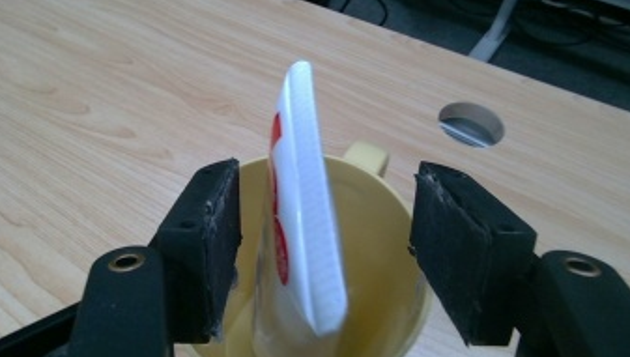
Camera-to-yellow mug at pixel column 367, row 329 range in centimetres? Number only.
Answer:
17.8
Can you tell how far the white tube at pixel column 305, row 227 is from the camera in centimetres? Number only.
Answer:
7.3
What's nearer the camera in this picture, the spot at pixel column 346, row 118 or the spot at pixel column 427, row 58?
Answer:
spot at pixel column 346, row 118
What depth would a depth sensor at the camera report for the spot at pixel column 593, row 144 in centimetres? Number only.
Answer:
31.4
What's the distance to the spot at pixel column 47, row 66 from the camera position in centimetres? Number only.
Answer:
34.0
I need to know which is nearer the camera, the spot at pixel column 419, row 30 or the spot at pixel column 365, row 107.
Answer:
spot at pixel column 365, row 107
